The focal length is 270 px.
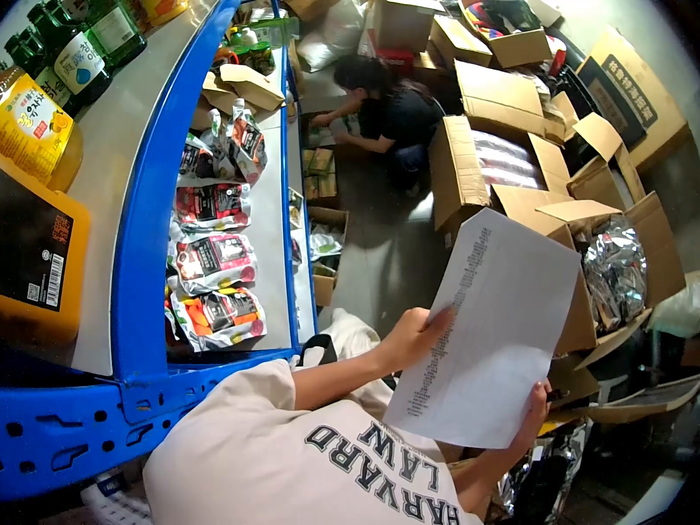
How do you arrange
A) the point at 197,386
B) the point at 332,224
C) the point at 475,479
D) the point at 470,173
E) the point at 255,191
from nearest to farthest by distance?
the point at 197,386, the point at 475,479, the point at 255,191, the point at 470,173, the point at 332,224

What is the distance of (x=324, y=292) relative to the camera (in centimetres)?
117.8

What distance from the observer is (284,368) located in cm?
31.7

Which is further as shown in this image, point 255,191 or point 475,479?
point 255,191

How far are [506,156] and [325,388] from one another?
1.142 metres

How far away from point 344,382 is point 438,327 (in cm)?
13.2

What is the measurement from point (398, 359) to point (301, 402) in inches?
5.28

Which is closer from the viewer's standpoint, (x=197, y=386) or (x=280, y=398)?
(x=197, y=386)

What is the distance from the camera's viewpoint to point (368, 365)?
306 millimetres

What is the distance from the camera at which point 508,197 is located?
74.0cm

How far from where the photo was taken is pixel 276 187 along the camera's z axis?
0.724m

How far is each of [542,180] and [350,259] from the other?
3.432ft

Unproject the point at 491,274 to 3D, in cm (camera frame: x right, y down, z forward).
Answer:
(17.3, 1.4, 29.7)

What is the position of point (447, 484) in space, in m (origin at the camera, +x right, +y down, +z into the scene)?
(0.120, 0.257, 0.220)

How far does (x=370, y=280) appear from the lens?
1374 mm

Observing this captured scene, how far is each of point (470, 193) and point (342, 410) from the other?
79.7 cm

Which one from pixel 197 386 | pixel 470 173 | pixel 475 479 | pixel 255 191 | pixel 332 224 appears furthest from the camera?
pixel 332 224

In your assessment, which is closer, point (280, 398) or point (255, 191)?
point (280, 398)

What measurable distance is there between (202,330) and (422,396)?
426 mm

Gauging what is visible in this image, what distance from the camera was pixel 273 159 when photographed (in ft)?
2.473

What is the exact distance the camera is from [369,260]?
1410 millimetres

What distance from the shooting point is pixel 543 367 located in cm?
27.9

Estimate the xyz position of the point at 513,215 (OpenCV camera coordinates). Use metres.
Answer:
(0.511, -0.146, 0.719)
